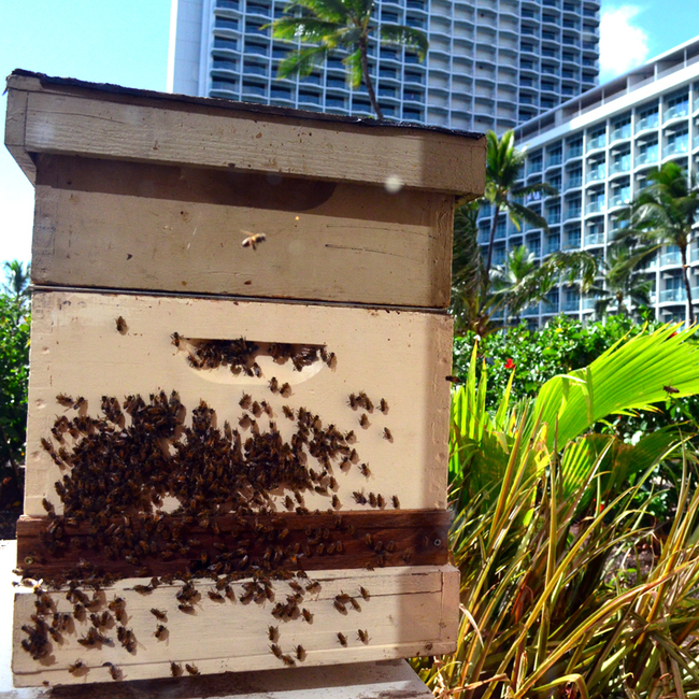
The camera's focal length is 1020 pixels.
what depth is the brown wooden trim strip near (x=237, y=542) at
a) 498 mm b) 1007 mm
b
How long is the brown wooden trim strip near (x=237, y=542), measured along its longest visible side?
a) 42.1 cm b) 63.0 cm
a
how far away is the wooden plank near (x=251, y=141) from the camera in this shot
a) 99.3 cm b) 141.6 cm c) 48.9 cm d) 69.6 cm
a
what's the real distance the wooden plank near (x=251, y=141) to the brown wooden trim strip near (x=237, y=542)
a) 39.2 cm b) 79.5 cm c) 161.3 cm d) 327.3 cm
a
